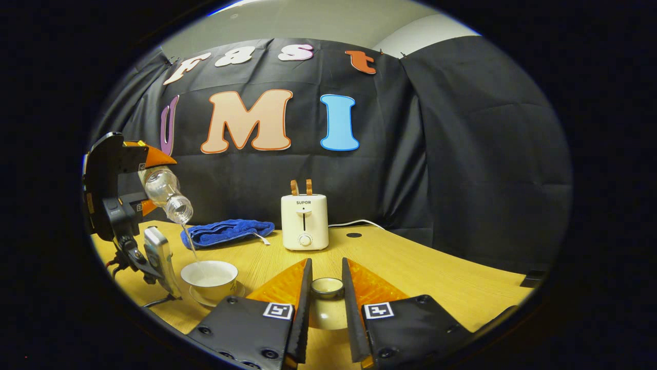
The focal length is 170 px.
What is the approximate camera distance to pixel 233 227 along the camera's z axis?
0.527 meters

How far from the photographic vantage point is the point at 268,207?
646 millimetres

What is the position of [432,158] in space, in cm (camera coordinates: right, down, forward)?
(47.8, -15.9, 64.0)

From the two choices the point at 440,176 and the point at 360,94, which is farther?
the point at 360,94

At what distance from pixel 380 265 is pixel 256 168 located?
0.574 meters

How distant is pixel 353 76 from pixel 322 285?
982mm

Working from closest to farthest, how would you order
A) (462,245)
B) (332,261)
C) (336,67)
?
(332,261) → (462,245) → (336,67)

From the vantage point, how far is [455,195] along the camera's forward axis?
540 millimetres

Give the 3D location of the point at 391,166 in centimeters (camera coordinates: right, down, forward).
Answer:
(28.5, -11.7, 70.2)

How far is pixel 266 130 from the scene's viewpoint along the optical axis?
0.600 meters

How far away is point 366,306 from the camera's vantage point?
0.062 meters

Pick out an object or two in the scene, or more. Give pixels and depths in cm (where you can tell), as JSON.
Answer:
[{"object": "teacup", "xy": [209, 277]}, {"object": "lid", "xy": [327, 288], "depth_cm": 10.4}]

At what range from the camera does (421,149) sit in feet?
2.227

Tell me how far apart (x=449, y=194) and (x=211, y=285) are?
0.797 metres

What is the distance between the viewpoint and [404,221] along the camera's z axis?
0.716m

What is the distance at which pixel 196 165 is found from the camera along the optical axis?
53.1cm

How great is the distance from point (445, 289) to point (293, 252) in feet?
1.305

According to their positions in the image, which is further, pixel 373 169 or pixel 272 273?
pixel 373 169
